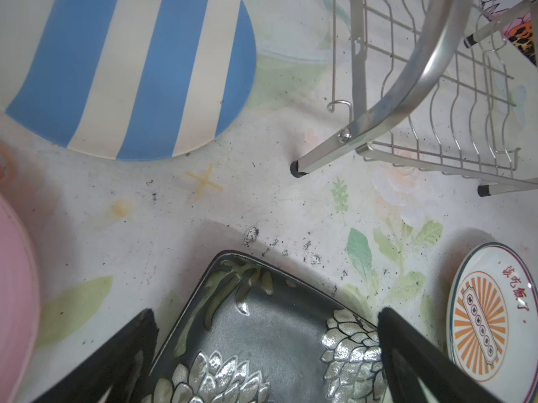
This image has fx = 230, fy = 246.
hand-frame displacement to the dish rack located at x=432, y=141 (millimetres; count left and up and forward as positive): (-221, 10, 243)
